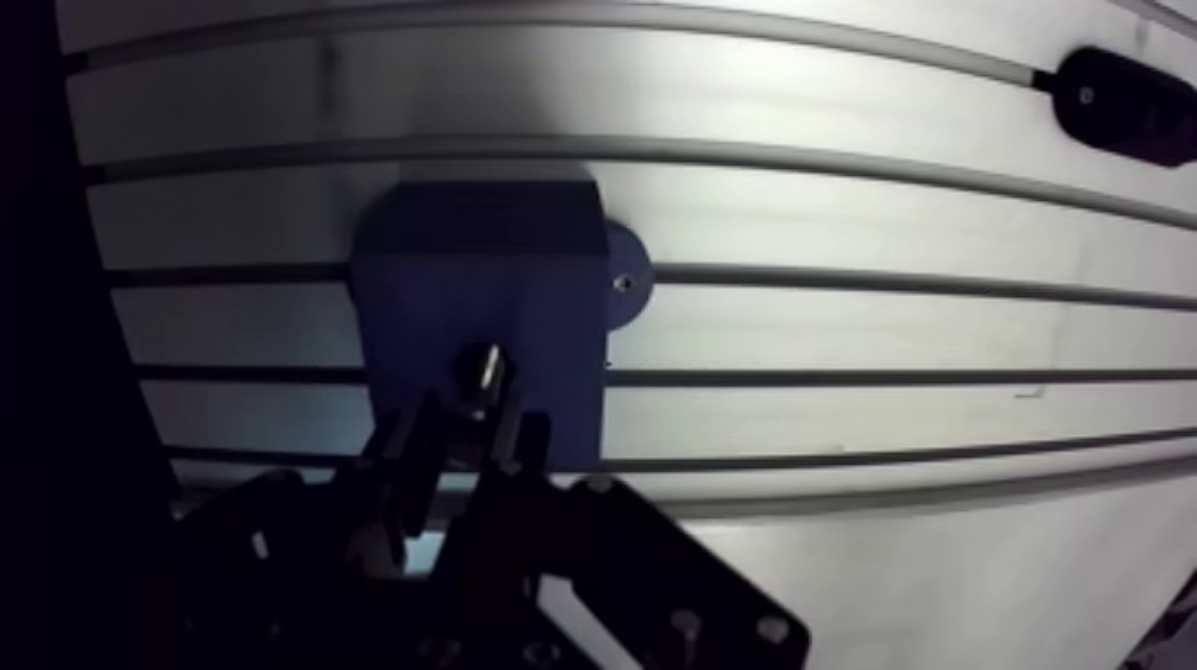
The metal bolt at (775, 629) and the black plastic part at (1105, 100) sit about 27.3 cm from each other.
